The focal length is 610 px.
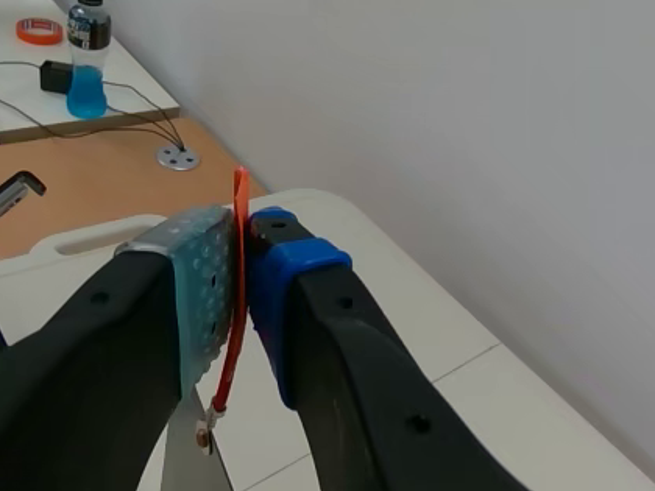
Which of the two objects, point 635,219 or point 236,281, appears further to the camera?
point 635,219

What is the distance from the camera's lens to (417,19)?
0.735 meters

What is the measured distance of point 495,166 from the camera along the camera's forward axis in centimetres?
71.6

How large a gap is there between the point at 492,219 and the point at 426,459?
706mm

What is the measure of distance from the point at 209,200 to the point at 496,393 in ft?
1.944

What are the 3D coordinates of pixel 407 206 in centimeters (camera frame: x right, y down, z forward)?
(10.8, -5.4, 83.4)

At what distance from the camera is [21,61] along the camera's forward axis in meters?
1.130

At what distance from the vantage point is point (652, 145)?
58.5 cm

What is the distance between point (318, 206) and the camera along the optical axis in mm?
685

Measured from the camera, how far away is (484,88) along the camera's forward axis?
69.7cm

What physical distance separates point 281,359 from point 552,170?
620 millimetres

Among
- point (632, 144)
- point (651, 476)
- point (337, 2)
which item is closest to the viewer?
point (632, 144)

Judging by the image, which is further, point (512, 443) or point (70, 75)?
point (70, 75)

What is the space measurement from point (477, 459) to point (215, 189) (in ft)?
3.219

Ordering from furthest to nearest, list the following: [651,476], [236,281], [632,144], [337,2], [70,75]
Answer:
[70,75], [337,2], [651,476], [632,144], [236,281]

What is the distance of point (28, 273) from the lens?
502 mm

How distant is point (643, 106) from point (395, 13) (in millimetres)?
319

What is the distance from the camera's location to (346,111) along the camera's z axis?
0.867m

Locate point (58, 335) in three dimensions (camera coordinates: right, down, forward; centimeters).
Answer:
(-3.5, 1.2, 7.8)

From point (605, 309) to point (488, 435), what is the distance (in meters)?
0.241

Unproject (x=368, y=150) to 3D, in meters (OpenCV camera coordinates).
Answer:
(0.057, -0.134, 0.857)

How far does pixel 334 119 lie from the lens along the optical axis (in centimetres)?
89.1

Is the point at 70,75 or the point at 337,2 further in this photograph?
the point at 70,75
